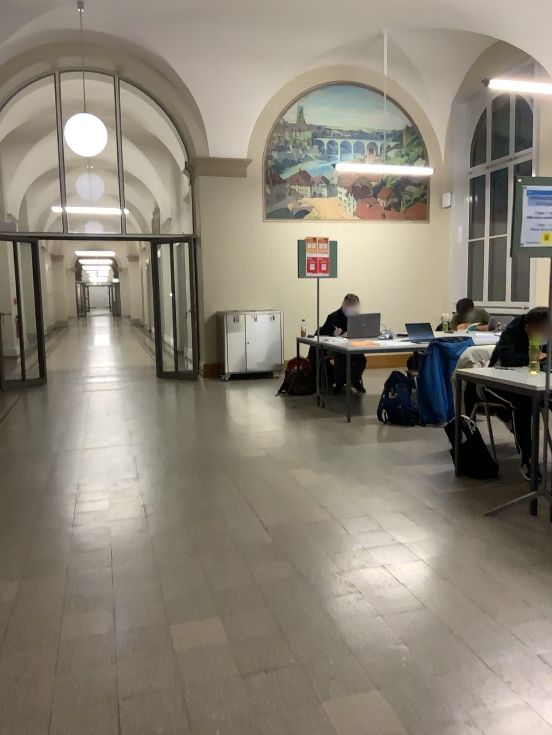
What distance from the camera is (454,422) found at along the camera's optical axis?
4188mm

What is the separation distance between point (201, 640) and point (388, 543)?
3.84ft

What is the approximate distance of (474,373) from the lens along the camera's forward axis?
386 cm

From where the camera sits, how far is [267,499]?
3.70 metres

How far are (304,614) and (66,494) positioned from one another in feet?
6.85

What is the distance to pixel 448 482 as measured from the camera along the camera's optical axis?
12.9 feet

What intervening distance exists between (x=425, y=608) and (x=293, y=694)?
0.73m

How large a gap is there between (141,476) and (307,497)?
47.3 inches

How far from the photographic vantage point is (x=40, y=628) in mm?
2332

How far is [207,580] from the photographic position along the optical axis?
8.79ft

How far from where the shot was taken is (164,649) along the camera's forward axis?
2.18 metres

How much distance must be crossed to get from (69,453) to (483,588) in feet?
11.0

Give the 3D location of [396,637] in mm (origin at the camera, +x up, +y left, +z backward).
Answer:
(-1007, -441, -2219)

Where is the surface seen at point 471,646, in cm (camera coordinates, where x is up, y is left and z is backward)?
(-101, -69, -216)

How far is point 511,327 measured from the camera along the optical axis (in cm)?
419

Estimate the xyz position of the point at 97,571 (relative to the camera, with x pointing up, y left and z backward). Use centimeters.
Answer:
(-96, 81, -279)

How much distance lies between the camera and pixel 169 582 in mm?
2658
